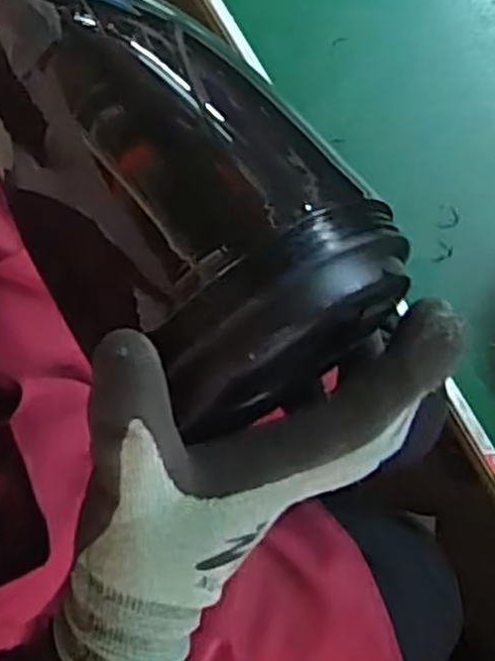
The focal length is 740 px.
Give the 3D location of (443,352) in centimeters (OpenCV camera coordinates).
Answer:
(6.9, 0.6, 27.3)

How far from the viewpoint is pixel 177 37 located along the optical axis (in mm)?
303

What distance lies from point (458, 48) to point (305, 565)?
434 mm

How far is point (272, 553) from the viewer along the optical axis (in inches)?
23.14

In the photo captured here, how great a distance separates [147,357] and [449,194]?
451mm

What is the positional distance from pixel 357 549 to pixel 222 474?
0.344 meters

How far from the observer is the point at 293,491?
28.3 cm

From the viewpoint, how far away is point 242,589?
574 millimetres

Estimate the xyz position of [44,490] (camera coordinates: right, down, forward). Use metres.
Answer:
(-0.125, 0.094, 0.481)

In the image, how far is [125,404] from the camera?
0.233 meters

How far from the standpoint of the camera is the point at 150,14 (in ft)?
0.997

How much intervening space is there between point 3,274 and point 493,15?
0.470 metres

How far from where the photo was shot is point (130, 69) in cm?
29.9

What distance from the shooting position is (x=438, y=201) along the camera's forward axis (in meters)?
0.614

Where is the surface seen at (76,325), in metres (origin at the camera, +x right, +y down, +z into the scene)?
(-0.068, -0.004, 0.297)

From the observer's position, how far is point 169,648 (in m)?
0.294

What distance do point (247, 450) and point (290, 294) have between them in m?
0.071

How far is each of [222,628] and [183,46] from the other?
40.8 cm
